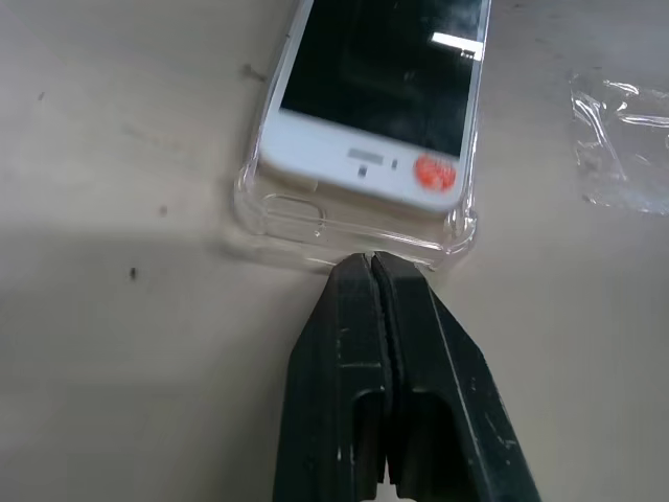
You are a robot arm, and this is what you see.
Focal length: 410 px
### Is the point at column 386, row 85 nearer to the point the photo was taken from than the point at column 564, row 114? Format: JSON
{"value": true}

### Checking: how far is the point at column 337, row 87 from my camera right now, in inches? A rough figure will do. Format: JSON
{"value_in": 4}

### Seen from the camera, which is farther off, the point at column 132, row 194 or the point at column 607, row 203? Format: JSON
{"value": "point at column 607, row 203"}

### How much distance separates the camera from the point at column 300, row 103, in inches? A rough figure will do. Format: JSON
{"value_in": 4}

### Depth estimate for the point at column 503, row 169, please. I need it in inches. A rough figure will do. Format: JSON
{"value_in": 5}

